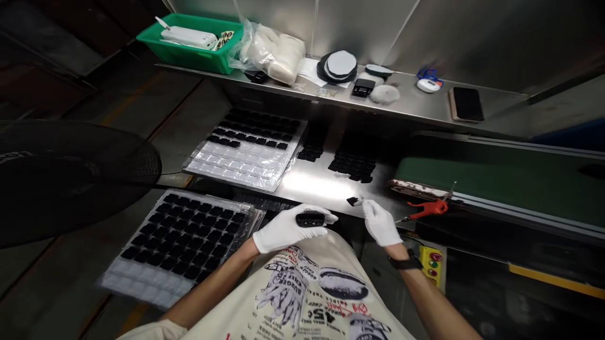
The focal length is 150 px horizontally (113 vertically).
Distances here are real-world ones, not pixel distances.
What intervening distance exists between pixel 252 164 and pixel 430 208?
29.74 inches

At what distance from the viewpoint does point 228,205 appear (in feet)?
2.44

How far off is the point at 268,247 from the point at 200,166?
66.2 cm

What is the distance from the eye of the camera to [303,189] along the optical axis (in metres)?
0.72

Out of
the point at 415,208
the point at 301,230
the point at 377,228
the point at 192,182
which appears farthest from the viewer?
the point at 192,182

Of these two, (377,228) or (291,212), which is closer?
(291,212)

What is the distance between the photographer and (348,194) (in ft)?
2.36

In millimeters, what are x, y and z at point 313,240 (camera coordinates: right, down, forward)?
(35, 254, 409)

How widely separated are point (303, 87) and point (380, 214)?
0.50 metres

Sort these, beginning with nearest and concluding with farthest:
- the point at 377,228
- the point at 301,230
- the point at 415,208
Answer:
the point at 301,230, the point at 377,228, the point at 415,208

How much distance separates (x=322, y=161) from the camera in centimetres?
78.3

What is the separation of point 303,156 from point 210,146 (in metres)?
0.49

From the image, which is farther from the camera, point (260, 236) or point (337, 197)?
point (337, 197)

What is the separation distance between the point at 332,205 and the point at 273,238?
482 mm

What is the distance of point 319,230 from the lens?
10.56 inches

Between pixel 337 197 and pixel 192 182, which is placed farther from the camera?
pixel 192 182

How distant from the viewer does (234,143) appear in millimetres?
766

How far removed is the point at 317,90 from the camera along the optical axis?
420 mm

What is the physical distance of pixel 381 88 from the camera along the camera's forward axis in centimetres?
40.1

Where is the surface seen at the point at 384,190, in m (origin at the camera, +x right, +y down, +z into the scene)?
(0.419, 0.124, 0.734)

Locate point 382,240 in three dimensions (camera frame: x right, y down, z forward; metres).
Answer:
(0.192, 0.215, 0.345)

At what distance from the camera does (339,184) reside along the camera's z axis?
73.7cm

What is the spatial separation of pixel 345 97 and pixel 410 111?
0.619 ft
